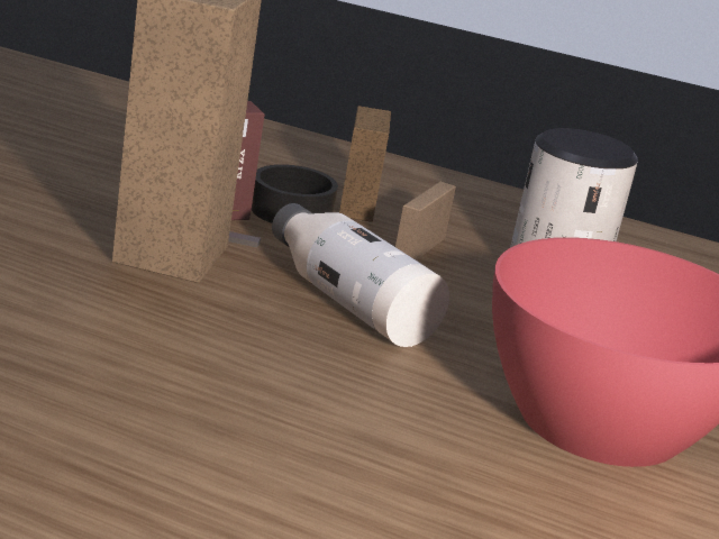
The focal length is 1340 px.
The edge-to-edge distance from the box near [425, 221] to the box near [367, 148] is 4 cm.
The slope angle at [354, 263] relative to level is 52 deg.
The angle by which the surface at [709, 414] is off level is 71 deg.
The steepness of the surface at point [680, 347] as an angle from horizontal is 66 deg.
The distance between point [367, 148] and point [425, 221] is 8 cm.
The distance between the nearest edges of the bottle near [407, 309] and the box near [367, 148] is 9 cm.
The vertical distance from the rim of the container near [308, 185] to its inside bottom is 2 cm.
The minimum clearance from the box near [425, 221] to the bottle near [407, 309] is 5 cm.
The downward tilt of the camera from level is 24 deg.
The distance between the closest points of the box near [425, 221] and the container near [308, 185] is 7 cm.
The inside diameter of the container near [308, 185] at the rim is 6 cm.
